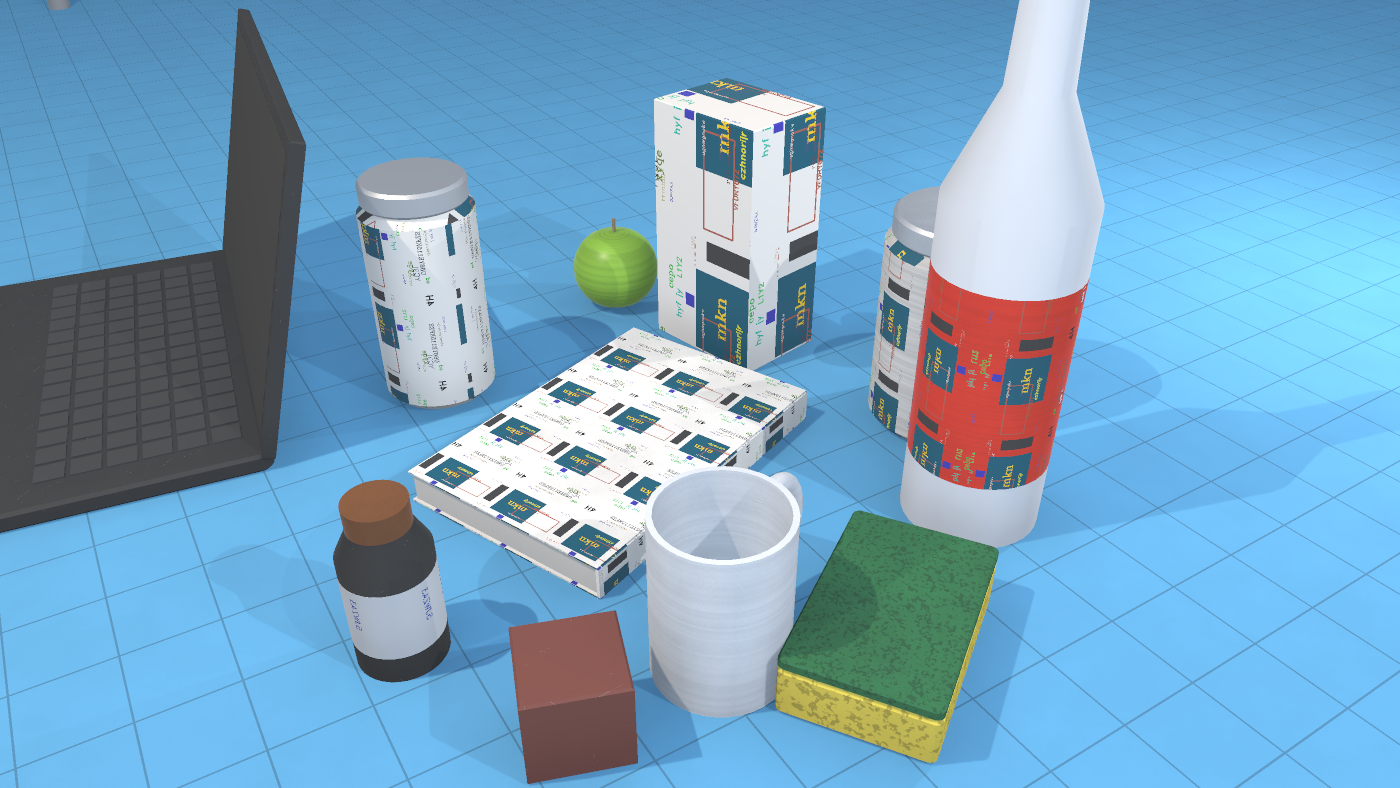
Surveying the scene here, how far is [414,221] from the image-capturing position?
0.621 meters

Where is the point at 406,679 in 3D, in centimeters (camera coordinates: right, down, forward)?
(-13.6, 13.3, 50.0)

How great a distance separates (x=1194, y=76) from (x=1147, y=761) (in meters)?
1.086

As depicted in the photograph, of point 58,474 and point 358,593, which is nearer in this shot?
point 358,593

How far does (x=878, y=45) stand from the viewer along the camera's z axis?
1426 millimetres

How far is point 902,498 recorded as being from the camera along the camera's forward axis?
0.607 metres

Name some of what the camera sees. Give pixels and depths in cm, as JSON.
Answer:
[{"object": "laptop", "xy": [160, 341], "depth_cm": 74.0}, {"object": "jar", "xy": [426, 280], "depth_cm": 63.8}]

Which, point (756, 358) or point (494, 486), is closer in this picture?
point (494, 486)

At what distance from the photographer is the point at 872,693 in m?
0.453

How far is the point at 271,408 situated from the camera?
617mm

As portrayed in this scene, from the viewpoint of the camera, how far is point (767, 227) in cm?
68.2

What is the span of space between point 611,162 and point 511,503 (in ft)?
1.850

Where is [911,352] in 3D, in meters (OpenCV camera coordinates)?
(0.123, -0.024, 0.627)

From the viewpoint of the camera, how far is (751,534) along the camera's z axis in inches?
19.80

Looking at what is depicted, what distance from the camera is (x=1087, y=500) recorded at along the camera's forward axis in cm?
61.4

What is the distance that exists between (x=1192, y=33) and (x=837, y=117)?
635 millimetres

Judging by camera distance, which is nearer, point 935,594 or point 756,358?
point 935,594

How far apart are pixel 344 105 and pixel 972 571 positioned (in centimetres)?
96.7
